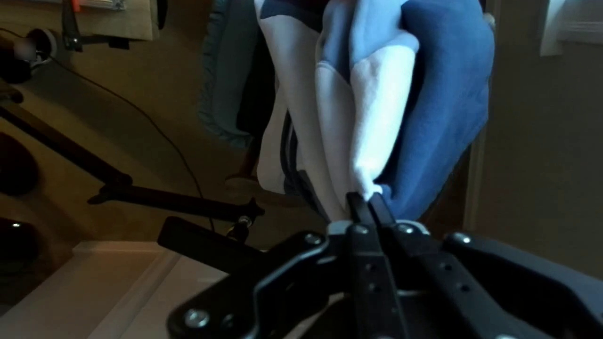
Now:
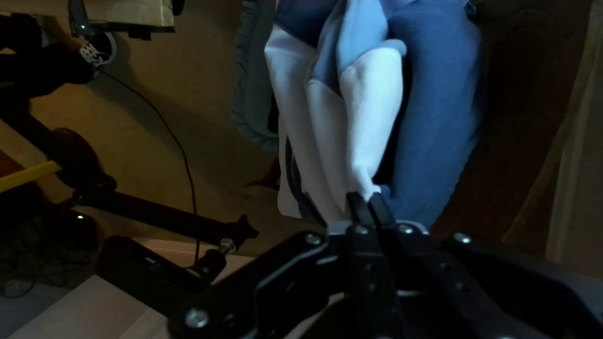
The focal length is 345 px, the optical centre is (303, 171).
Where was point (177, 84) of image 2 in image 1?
[127, 84]
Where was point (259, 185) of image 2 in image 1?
[238, 177]
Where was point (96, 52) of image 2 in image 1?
[35, 51]
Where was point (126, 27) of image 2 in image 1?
[109, 38]
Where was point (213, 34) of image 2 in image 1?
[165, 36]
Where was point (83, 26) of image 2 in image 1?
[75, 39]
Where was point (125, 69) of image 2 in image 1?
[67, 69]
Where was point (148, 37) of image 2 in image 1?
[127, 47]
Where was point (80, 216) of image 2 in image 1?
[16, 224]
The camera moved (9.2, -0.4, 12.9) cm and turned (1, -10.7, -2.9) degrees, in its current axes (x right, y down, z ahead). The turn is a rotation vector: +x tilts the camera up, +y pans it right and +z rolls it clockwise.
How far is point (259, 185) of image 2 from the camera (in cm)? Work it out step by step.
Match in image 1: (238, 177)
Lens distortion: small
Without the rotation = (238, 177) rotated by (-1, 10.7, 2.9) degrees = (303, 181)
Disparity in x = 303 - 259 = 44 px
Pixels from centre = 303 - 303 = 0 px
Depth = (focal length * move right - pixels from centre * move ahead) / disparity = (345 * 9.2 - 0 * 12.9) / 44 = (3174 - 0) / 44 = 3174 / 44 = 72.1 cm
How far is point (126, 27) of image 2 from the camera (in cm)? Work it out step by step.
Match in image 1: (109, 38)
Lens distortion: small
Without the rotation = (109, 38) rotated by (-1, 10.7, 2.9) degrees = (193, 48)
Disparity in x = 193 - 126 = 67 px
Pixels from centre = 193 - 303 = -110 px
Depth = (focal length * move right - pixels from centre * move ahead) / disparity = (345 * 9.2 - (-110) * 12.9) / 67 = (3174 - (-1419)) / 67 = 4593 / 67 = 68.6 cm
